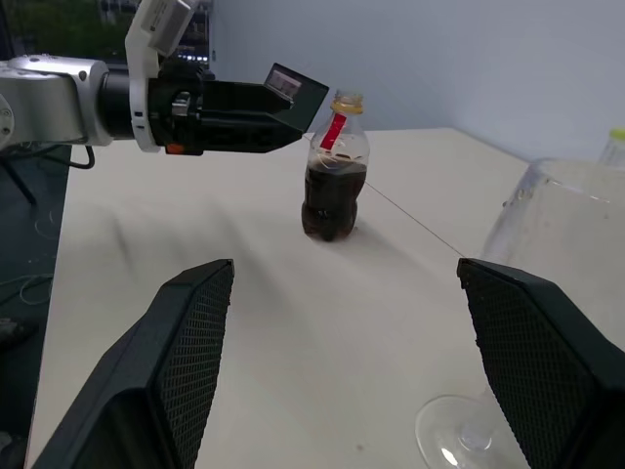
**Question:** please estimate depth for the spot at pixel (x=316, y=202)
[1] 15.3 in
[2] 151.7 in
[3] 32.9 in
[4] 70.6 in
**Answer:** 1

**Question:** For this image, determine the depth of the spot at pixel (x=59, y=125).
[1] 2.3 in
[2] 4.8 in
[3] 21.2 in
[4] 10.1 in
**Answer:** 4

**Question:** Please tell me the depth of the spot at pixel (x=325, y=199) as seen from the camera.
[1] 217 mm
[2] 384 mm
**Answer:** 2

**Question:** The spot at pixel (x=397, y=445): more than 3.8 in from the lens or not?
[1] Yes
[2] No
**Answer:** 1

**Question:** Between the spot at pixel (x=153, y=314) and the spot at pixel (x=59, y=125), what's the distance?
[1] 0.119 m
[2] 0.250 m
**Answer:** 2

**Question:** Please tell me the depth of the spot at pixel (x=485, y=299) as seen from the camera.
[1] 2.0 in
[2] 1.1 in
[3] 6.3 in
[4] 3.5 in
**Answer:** 4

